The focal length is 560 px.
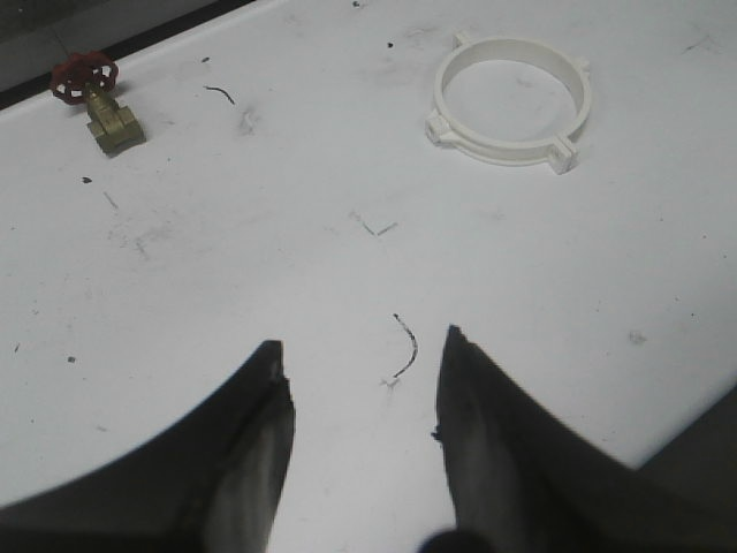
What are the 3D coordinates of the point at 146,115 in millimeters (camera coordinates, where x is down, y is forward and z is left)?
(-110, 462, 181)

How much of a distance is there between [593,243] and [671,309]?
0.063 meters

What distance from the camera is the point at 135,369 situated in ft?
1.165

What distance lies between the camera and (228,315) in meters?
0.371

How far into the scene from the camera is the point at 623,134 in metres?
0.434

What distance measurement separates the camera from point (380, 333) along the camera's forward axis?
1.182 ft

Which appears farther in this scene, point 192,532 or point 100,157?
point 100,157

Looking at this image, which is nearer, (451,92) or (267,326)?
(267,326)

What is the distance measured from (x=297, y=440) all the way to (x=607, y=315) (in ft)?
0.680

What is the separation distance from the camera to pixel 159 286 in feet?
1.259

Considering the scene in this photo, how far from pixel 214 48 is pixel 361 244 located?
24.1 centimetres

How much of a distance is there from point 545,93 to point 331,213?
20.3 cm

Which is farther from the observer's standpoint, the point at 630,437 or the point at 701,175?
the point at 701,175

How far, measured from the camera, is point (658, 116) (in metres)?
0.442

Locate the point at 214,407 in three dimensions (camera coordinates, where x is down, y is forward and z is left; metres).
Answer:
(0.025, 0.090, 0.024)

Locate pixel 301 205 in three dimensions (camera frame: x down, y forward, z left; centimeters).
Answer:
(-3.3, 41.2, 5.0)

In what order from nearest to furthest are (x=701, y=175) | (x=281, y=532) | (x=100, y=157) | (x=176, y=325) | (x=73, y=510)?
(x=73, y=510) → (x=281, y=532) → (x=176, y=325) → (x=701, y=175) → (x=100, y=157)

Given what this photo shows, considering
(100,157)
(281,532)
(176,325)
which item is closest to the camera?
(281,532)

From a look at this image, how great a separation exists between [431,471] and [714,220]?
260 mm

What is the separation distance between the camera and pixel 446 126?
42.3 centimetres

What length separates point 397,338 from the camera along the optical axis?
35.8cm

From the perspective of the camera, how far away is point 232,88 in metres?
0.475

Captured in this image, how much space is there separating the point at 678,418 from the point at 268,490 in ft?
1.003
